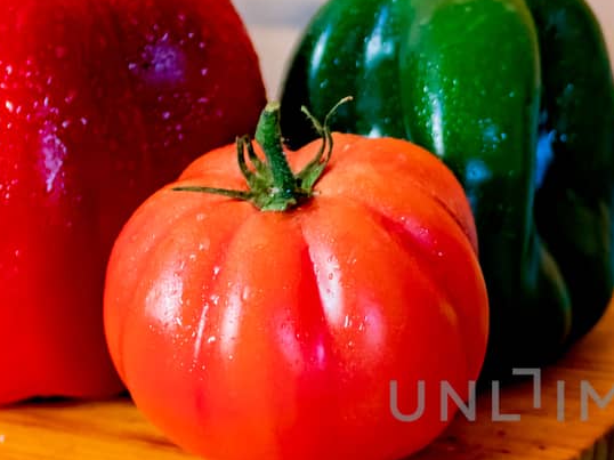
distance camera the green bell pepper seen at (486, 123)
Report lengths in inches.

About 23.8 inches.

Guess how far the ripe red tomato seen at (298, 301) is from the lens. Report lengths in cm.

About 54.5 centimeters.

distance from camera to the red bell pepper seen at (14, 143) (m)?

About 0.584 meters.

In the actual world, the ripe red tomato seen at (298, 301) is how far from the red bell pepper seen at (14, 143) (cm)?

About 8.3 centimeters.

